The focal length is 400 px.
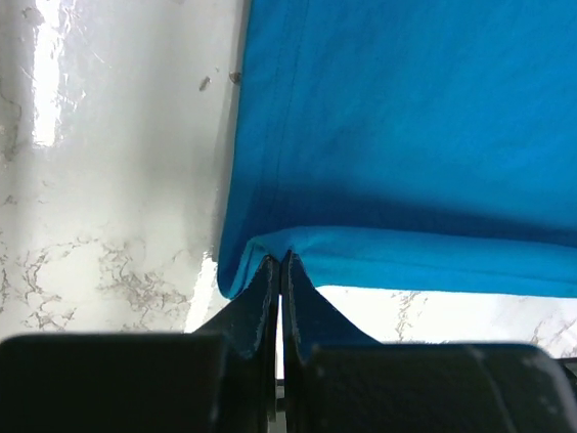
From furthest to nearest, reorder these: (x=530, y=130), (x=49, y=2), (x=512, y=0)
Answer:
(x=530, y=130)
(x=512, y=0)
(x=49, y=2)

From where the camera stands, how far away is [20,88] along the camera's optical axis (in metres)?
0.127

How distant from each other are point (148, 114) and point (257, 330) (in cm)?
9.7

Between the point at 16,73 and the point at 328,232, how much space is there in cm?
13.4

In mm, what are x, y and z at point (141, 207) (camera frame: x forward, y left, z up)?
(164, 60, 4)

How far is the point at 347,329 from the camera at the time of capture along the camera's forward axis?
0.084m

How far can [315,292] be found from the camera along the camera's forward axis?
0.108 metres

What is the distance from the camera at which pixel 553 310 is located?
12.89 inches

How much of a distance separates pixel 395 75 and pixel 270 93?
0.172 feet

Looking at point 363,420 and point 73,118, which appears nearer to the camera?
point 363,420

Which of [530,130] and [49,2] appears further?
[530,130]

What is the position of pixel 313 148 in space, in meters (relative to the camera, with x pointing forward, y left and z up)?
(0.171, -0.011, 0.029)

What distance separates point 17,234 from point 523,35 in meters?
0.222

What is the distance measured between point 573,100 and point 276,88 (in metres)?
0.148

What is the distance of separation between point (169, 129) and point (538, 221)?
8.22 inches

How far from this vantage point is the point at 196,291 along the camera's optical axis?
0.652 ft

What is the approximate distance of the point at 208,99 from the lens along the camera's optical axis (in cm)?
14.7

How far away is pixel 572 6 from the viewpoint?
0.549ft

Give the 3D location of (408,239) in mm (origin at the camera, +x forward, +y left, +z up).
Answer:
(209, -62, -12)

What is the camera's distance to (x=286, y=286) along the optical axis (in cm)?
11.2

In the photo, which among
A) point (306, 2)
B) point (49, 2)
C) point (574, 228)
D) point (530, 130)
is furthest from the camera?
point (574, 228)

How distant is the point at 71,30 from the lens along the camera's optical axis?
122 millimetres
